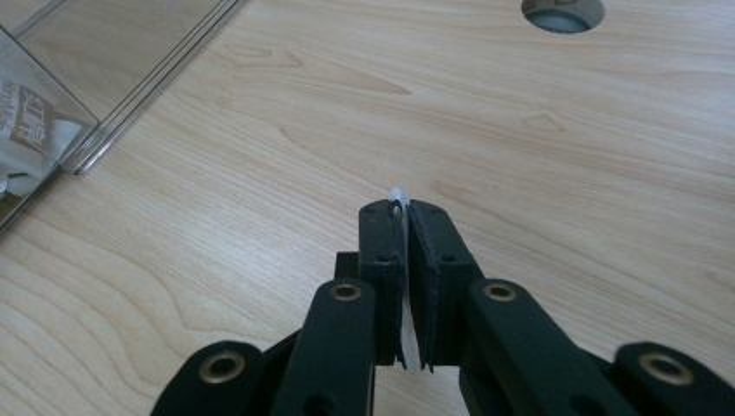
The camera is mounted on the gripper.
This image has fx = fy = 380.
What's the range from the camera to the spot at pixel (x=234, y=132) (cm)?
about 21.1 cm
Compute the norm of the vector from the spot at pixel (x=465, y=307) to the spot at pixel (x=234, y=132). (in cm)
about 17.7 cm
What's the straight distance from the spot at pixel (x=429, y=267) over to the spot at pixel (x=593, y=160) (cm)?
about 14.6 cm
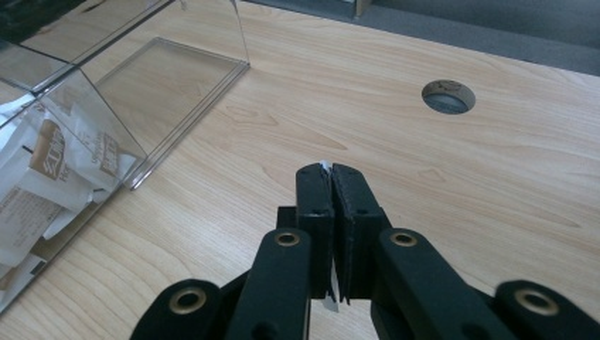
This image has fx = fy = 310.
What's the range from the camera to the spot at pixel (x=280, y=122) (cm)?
about 29.5 cm
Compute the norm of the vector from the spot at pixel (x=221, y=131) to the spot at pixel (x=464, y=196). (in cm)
about 21.8 cm
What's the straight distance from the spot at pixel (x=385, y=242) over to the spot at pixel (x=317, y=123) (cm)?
about 22.8 cm
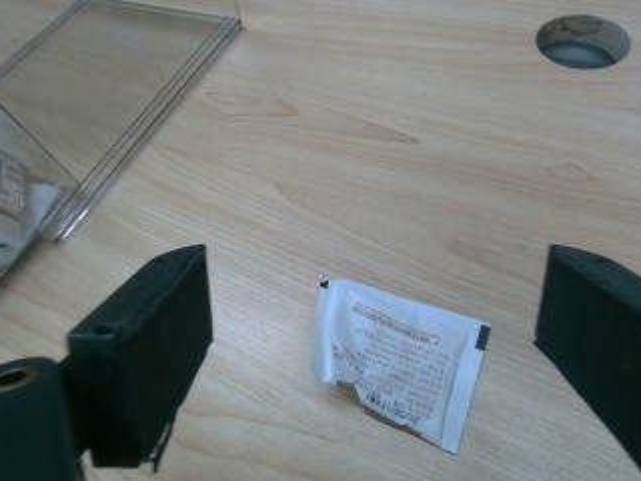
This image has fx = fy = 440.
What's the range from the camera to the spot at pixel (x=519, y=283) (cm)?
about 17.4 cm
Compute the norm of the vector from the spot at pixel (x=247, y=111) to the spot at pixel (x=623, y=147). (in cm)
about 19.5 cm
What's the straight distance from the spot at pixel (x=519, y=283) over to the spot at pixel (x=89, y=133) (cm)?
about 25.0 cm
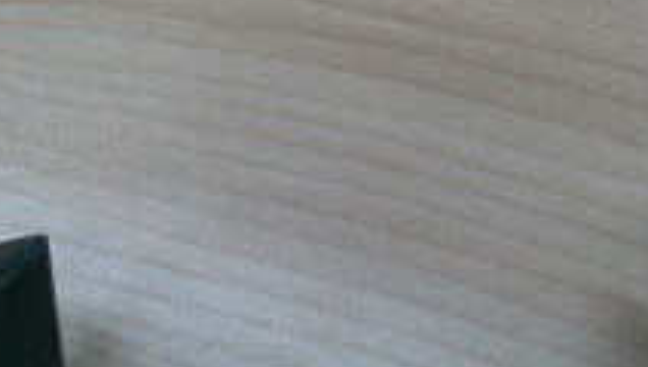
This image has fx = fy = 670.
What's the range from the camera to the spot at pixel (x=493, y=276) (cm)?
about 10.8 cm
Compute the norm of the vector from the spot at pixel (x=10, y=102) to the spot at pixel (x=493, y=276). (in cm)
about 9.2 cm
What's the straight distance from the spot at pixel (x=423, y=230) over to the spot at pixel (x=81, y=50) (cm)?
about 7.3 cm
